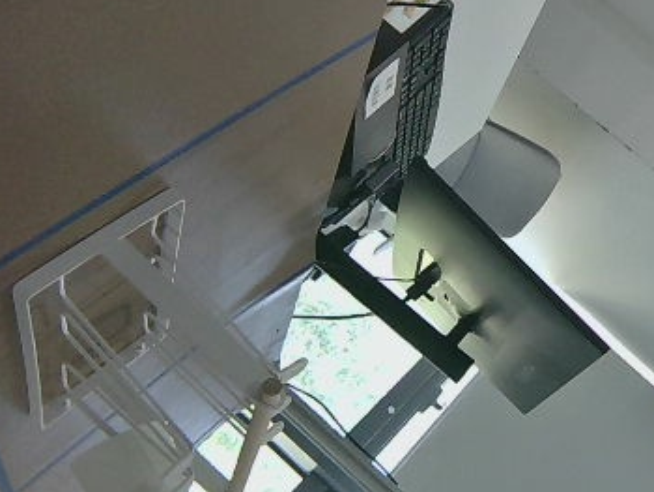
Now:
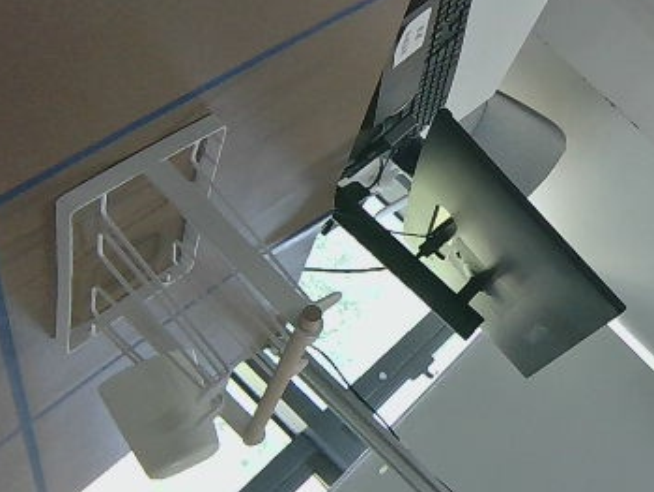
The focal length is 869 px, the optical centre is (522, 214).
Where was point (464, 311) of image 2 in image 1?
[453, 354]
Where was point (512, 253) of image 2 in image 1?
[497, 296]
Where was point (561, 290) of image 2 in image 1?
[545, 333]
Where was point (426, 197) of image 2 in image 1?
[410, 242]
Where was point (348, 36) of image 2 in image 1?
[307, 99]
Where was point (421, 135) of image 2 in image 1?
[404, 179]
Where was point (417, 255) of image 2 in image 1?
[405, 299]
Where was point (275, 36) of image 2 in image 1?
[228, 108]
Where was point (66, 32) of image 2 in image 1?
[2, 131]
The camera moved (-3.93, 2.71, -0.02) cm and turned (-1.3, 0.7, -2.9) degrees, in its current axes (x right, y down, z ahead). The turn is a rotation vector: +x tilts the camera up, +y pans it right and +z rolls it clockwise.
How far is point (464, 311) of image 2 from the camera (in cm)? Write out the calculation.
Match in image 1: (453, 354)
Lens distortion: small
Corrected for the turn = (453, 354) rotated by (1.3, -0.7, 2.9) degrees = (436, 330)
Parallax in x = 436 − 464 = -28 px
Pixels from centre = 436 − 522 = -86 px
Depth = (focal length × move right − pixels from centre × move ahead) ÷ parallax = (869 × (-3.93) − (-86) × (-0.02)) ÷ (-28) = (-3415.17 − 1.72) ÷ (-28) = -3416.89 ÷ (-28) = 122.0 cm
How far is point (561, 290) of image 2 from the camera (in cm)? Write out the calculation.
Match in image 1: (545, 333)
Lens distortion: small
Corrected for the turn = (545, 333) rotated by (1.3, -0.7, 2.9) degrees = (529, 314)
Parallax in x = 529 − 561 = -32 px
Pixels from centre = 529 − 522 = 7 px
Depth = (focal length × move right − pixels from centre × move ahead) ÷ parallax = (869 × (-3.93) − 7 × (-0.02)) ÷ (-32) = (-3415.17 − (-0.14)) ÷ (-32) = -3415.03 ÷ (-32) = 106.7 cm
